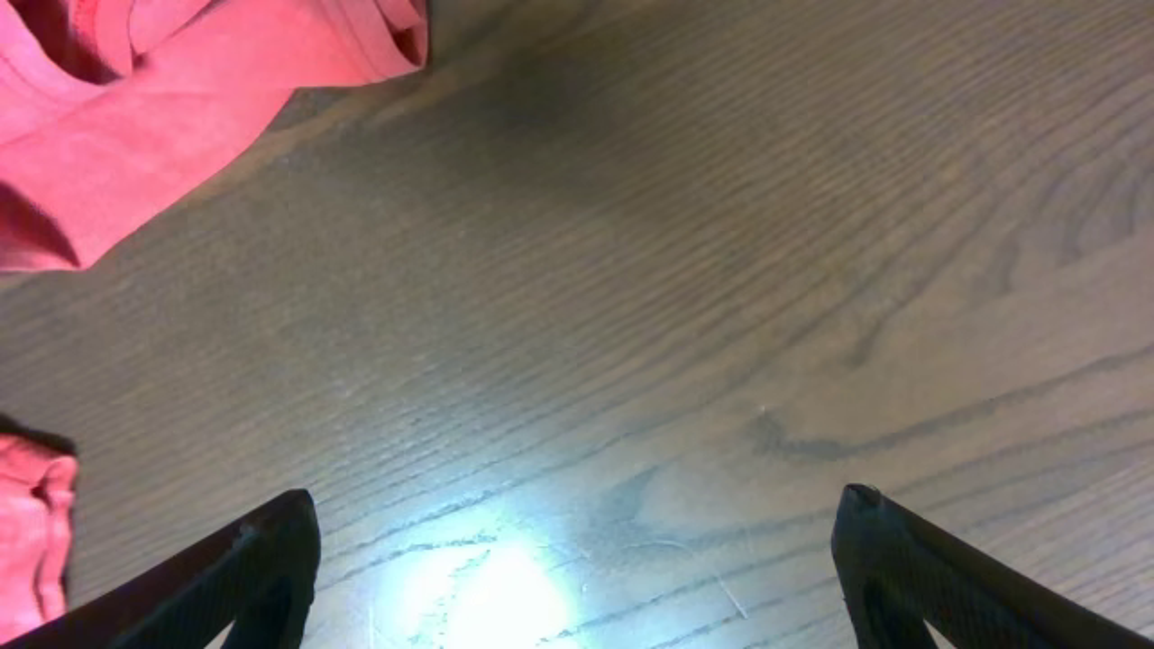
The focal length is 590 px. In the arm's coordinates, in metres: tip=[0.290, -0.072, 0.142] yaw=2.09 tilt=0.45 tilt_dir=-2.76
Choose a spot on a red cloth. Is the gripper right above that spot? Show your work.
Red cloth: pixel (150, 82)
Going straight down, the gripper lands at: (549, 412)
Error right in the image ≈ -0.163 m
Error up in the image ≈ 0.134 m
Image right, in the arm's axes = (cos(yaw), sin(yaw)) = (cos(2.09), sin(2.09)) = (-0.496, 0.868)
Image up, in the arm's axes = (-sin(yaw), cos(yaw)) = (-0.868, -0.496)
Move = error right · image right + error up · image up = -0.163 · (-0.496, 0.868) + 0.134 · (-0.868, -0.496) = (-0.035, -0.208) m
Target = tip + move = (0.290, -0.072) + (-0.035, -0.208) = (0.255, -0.280) m
Distance to move = √((-0.035)² + (-0.208)²) = 0.211 m
Lined up (within 0.02 m)? 0.211 ≥ 0.02, so no
